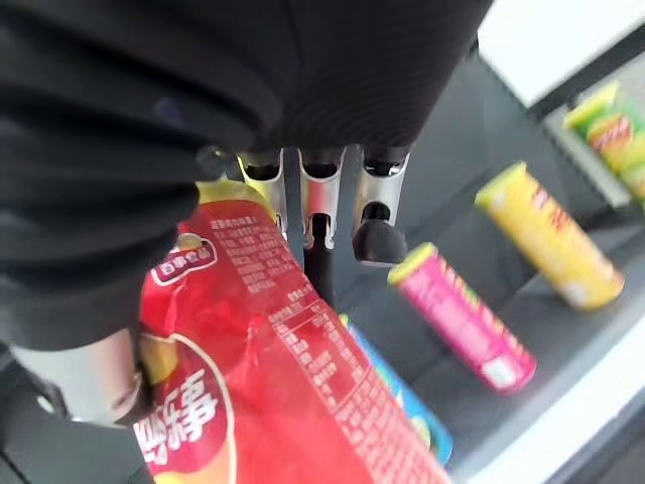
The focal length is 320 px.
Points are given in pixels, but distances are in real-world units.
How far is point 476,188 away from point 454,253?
122mm

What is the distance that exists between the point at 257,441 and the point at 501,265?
1.939 ft

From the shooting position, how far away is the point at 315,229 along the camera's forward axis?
147mm

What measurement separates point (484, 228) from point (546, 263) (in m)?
0.155

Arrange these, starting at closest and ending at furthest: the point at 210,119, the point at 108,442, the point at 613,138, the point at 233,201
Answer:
1. the point at 210,119
2. the point at 233,201
3. the point at 613,138
4. the point at 108,442

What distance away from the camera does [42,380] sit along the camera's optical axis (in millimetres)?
64

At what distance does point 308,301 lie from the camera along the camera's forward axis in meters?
0.106

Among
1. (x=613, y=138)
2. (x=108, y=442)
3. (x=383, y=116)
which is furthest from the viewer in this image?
(x=108, y=442)

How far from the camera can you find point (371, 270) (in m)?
0.557

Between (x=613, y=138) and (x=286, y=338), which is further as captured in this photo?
(x=613, y=138)

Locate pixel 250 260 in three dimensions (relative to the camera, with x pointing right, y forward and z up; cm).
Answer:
(-1.9, 10.7, -0.1)

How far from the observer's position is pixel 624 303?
1.262ft

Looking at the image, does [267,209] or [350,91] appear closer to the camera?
[350,91]

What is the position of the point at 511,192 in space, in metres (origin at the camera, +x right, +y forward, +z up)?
(0.258, 0.401, 0.082)

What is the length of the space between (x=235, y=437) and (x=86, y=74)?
0.077 meters

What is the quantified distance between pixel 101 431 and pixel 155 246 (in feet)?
2.249

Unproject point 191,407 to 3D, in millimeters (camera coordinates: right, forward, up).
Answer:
(-29, 81, -38)

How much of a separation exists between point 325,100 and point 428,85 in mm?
21

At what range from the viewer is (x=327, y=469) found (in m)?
0.077

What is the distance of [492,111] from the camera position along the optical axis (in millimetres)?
558

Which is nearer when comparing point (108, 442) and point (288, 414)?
point (288, 414)

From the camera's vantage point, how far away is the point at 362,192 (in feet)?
0.413

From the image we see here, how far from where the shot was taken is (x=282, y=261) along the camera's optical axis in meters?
0.113
